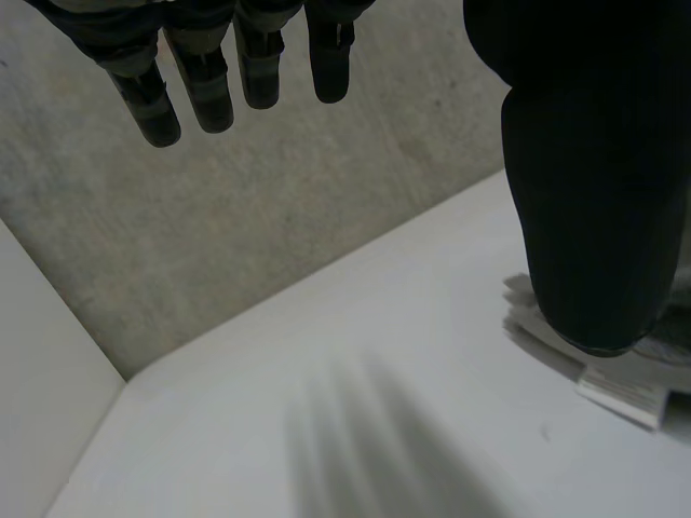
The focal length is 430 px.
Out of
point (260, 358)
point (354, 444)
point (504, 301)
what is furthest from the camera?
point (260, 358)

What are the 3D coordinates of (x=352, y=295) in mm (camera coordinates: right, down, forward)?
(8, 42, 542)

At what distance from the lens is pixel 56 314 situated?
60.6 cm

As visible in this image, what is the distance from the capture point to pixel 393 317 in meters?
0.437

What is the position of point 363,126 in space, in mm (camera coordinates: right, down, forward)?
(27, -220, 684)

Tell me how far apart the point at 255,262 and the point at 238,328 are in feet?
0.375

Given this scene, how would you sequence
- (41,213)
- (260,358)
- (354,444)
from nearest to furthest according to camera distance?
(354,444)
(260,358)
(41,213)

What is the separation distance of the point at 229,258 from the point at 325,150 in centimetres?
23.3

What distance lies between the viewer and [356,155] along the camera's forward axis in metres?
0.692

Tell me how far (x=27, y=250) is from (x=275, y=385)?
47.3 centimetres

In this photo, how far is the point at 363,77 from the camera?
2.187 ft

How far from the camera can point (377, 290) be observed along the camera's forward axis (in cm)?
51.9

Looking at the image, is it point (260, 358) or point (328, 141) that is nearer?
point (260, 358)

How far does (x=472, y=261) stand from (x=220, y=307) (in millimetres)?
422

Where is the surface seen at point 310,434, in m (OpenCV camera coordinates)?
(-0.028, 0.133, 0.327)

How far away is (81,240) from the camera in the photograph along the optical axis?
636mm

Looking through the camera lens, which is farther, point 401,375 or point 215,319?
point 215,319

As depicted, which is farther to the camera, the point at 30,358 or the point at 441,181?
the point at 441,181

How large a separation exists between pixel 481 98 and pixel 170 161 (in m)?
0.516

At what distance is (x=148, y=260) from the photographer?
662 millimetres

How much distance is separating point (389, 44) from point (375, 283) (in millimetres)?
390

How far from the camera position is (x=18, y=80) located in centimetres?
57.6

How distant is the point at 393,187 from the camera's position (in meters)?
0.716
